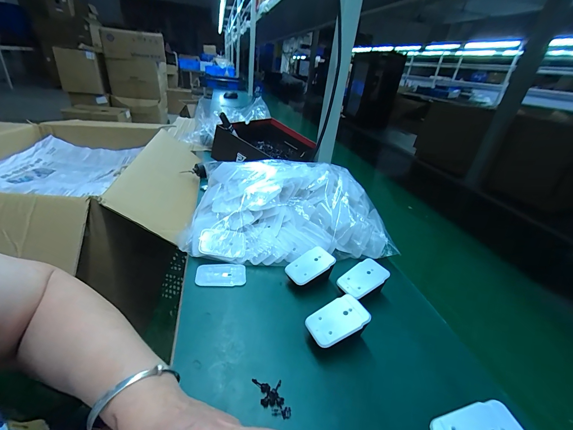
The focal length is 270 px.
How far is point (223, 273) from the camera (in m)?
0.400
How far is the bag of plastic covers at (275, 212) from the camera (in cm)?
52.4
